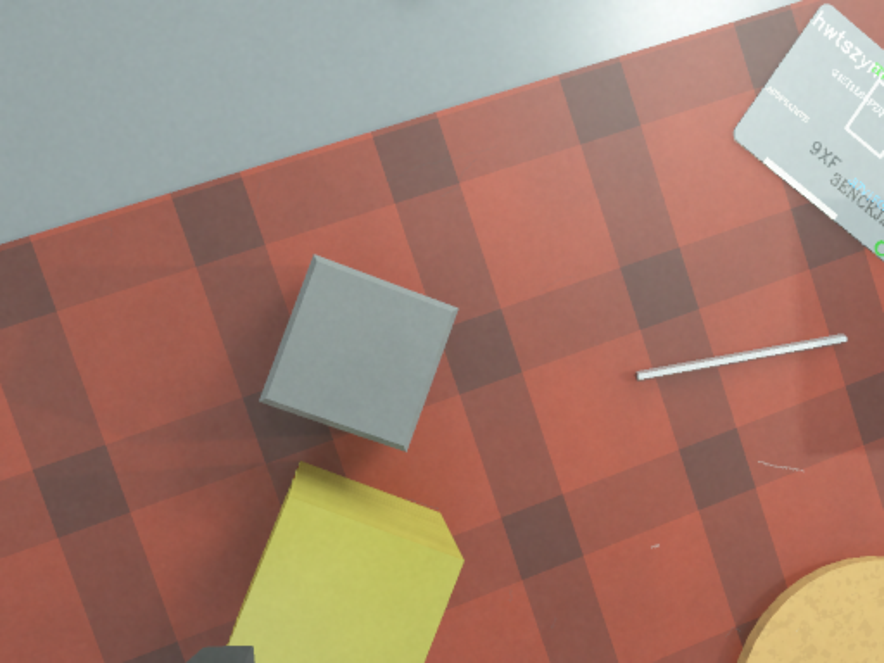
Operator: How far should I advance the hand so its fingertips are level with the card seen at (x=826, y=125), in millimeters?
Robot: 146 mm more.
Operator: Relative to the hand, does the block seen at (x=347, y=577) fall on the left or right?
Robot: left
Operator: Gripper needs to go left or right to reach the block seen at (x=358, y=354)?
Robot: The answer is left.
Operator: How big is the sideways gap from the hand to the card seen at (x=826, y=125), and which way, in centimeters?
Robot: It's 10.2 cm to the right.
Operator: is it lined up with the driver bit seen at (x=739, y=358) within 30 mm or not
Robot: No.
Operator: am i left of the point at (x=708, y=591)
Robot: Yes.
